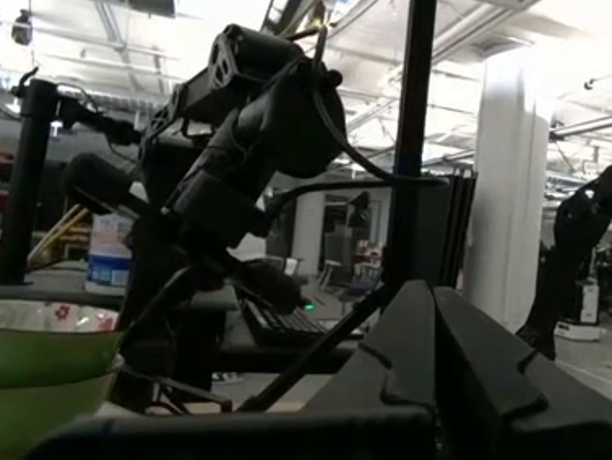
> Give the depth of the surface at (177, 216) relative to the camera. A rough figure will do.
40 cm
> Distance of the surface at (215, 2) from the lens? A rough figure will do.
388 cm
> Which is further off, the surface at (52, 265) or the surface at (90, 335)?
the surface at (52, 265)
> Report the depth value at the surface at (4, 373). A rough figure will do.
34 cm
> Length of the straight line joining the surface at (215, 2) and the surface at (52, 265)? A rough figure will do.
316 cm
